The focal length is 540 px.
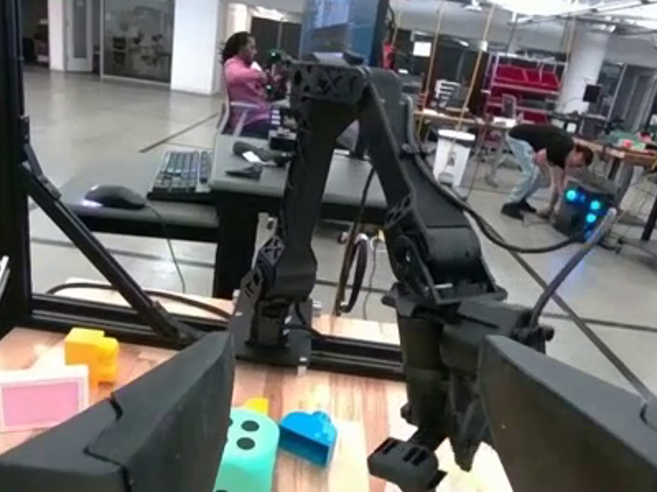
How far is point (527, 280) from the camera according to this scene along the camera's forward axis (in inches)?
161.37

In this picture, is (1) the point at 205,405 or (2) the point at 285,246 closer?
(1) the point at 205,405

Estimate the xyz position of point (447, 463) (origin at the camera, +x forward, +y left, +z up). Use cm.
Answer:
(61.6, -13.7, -25.2)

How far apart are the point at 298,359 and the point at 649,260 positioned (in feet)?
17.01

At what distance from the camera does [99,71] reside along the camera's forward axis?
19.155ft

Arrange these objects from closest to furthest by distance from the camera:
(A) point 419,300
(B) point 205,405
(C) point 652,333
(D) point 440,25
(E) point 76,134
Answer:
(B) point 205,405, (A) point 419,300, (C) point 652,333, (E) point 76,134, (D) point 440,25

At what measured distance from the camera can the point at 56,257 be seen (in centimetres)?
274.7

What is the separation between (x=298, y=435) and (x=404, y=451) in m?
0.16

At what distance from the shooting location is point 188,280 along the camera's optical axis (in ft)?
9.16

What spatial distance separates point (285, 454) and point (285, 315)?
211 millimetres

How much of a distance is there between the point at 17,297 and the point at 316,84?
516mm

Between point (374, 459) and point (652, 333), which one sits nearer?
point (374, 459)

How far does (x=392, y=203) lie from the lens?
513 mm

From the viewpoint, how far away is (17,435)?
1.806ft

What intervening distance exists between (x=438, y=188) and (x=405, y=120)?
0.258 ft

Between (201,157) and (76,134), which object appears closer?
(201,157)

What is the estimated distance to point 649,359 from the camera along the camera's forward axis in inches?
121.13

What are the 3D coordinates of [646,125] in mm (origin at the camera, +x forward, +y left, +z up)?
(5145, -2981, 1127)

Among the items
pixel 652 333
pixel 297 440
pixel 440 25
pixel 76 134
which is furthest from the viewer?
pixel 440 25

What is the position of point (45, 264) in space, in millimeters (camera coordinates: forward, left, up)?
(2652, 1439, -92)

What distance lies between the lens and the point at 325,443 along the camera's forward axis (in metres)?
0.58

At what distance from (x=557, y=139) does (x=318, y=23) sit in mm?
4124

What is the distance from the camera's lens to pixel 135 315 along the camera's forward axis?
786mm
